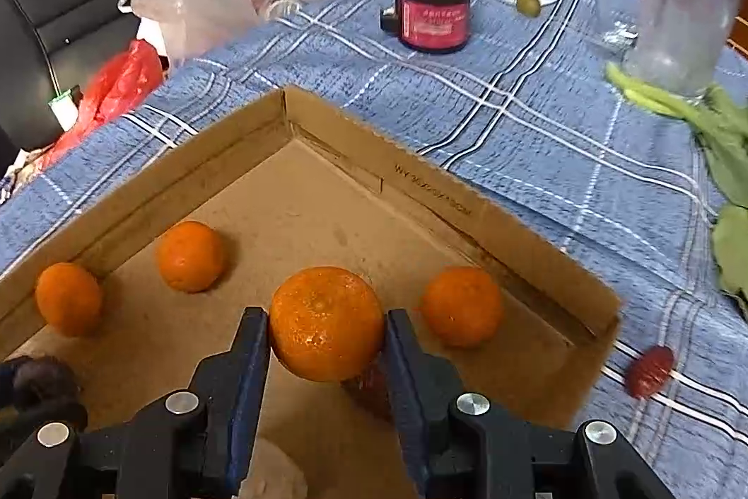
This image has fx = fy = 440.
Prompt: Test: the orange at pixel (325, 317) width greater than 0.8 in? (yes/no)
Response: yes

Prompt: How far are the mandarin at pixel (191, 253) and the cardboard box at pixel (297, 182) from each other? No need to be exact. Answer in a sentence.
Response: Taking depth into account, the mandarin at pixel (191, 253) and the cardboard box at pixel (297, 182) are 3 in apart.

